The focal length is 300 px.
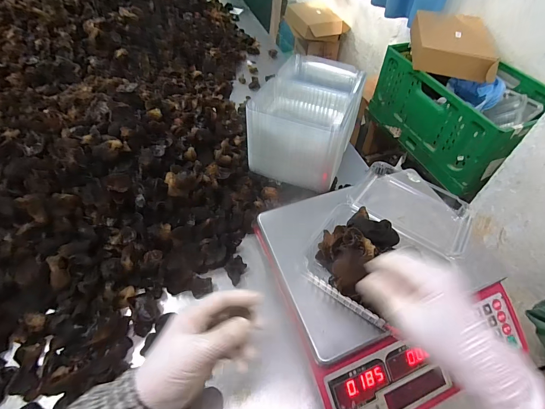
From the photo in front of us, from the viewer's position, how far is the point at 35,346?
44.3 centimetres

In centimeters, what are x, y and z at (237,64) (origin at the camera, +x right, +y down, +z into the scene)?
(-10.7, -43.5, 93.0)

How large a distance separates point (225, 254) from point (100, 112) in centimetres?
37.2

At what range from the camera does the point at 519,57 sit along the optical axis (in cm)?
106.8

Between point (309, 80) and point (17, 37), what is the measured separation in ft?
2.536

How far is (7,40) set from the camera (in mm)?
819

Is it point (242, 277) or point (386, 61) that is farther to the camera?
point (386, 61)

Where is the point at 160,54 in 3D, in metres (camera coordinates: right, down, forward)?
(-0.317, -0.432, 0.877)

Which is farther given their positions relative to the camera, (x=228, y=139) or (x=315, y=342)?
(x=228, y=139)

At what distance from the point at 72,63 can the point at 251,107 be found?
563 mm

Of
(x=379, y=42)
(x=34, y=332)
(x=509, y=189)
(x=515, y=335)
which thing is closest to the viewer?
(x=515, y=335)

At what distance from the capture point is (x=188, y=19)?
989mm

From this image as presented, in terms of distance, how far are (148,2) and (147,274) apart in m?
0.882

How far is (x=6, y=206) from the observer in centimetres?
48.0

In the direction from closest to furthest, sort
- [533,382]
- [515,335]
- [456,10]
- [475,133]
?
[533,382] → [515,335] → [475,133] → [456,10]

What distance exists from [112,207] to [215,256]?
0.604ft

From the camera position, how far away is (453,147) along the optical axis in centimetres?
100.8

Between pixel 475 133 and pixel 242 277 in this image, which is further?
pixel 475 133

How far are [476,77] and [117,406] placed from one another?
125.3cm

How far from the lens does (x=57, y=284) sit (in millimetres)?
467

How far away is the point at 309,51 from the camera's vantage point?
6.559 ft

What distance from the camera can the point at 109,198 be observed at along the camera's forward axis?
506 mm

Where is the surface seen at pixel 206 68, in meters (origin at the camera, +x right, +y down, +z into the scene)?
(-0.191, -0.398, 0.885)
